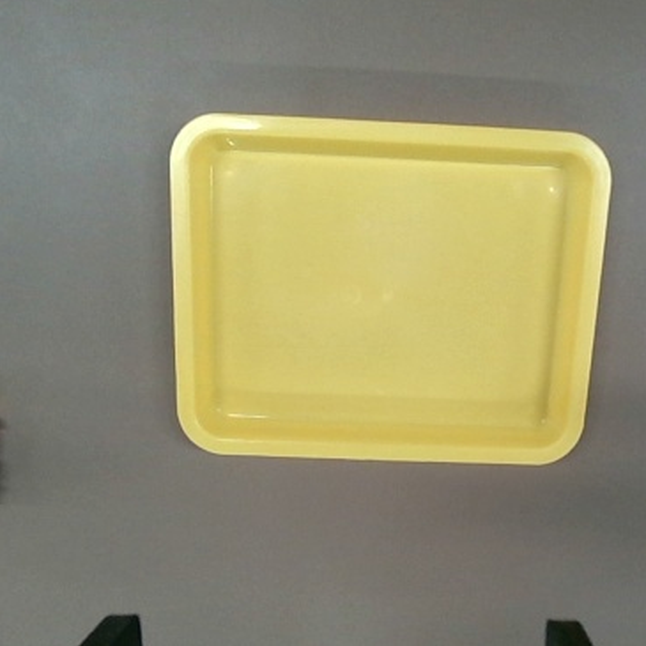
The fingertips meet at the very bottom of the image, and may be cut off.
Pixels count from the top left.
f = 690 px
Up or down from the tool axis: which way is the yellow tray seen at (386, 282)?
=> Up
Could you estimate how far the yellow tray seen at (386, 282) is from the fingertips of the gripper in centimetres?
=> About 42.3 cm
